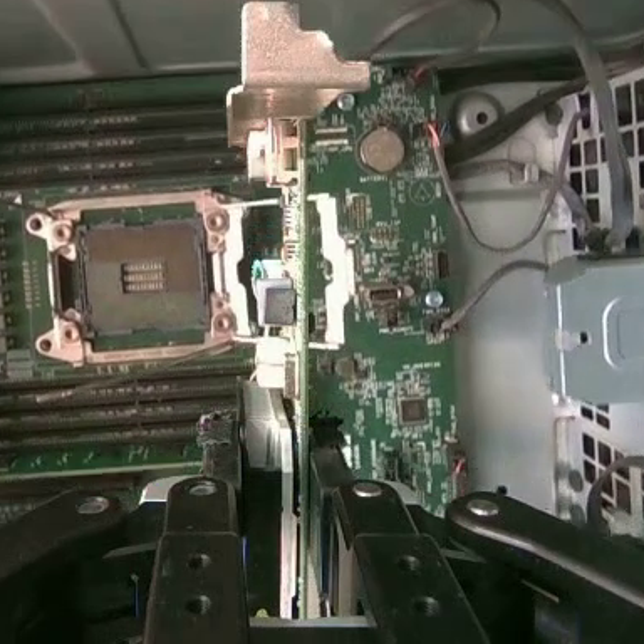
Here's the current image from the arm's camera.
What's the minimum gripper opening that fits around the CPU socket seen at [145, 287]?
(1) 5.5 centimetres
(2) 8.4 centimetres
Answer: 2
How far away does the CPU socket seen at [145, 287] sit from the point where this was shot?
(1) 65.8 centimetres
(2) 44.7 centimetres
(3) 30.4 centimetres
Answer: 3
